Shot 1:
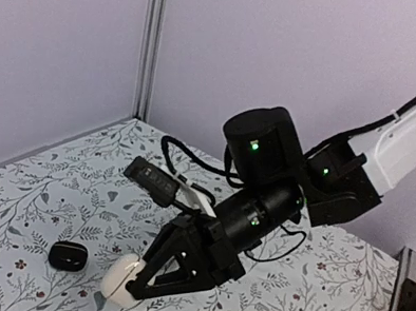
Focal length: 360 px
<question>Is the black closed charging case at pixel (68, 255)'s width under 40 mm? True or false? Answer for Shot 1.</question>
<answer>false</answer>
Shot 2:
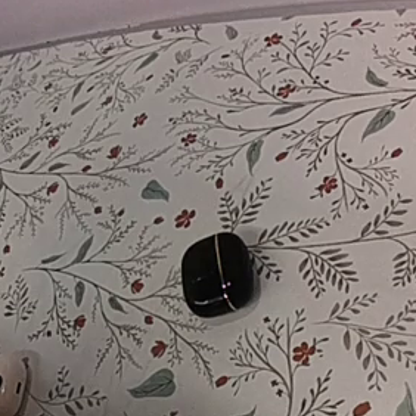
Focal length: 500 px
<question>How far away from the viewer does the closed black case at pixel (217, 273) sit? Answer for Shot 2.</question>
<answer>approximately 295 mm</answer>
